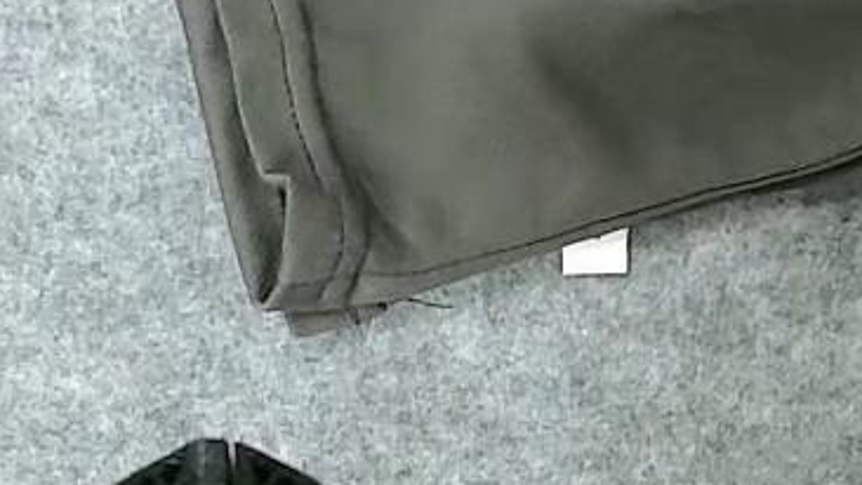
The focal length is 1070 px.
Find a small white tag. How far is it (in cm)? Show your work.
Pixel: (597, 253)
Edge pixels: (561, 257), (627, 251)
Size in the image = √((627 − 561)² + (257 − 251)²) = 66 px
Actual size ≈ 1.4 cm
Depth = focal length × actual size ÷ size in the image = 1070 × 1.4 ÷ 66 = 22.7 cm
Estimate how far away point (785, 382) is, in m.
0.227
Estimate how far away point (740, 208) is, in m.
0.222
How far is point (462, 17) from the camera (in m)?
0.217
